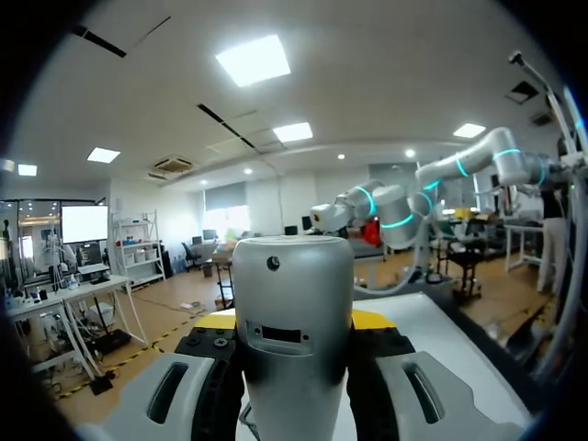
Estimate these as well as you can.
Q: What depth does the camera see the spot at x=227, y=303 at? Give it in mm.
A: 2307 mm
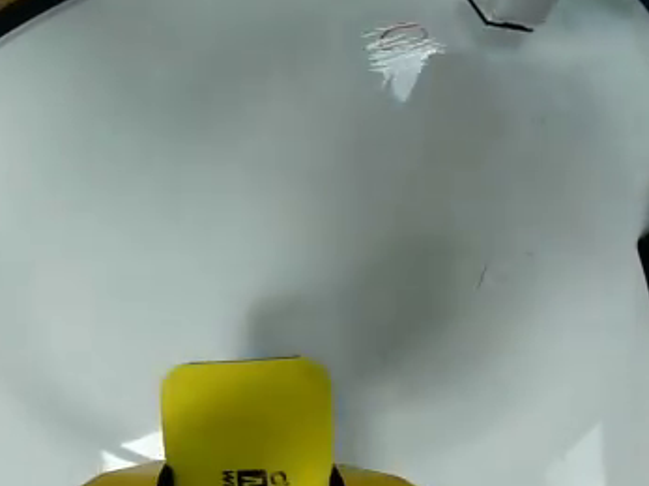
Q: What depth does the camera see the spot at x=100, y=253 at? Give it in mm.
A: 182 mm
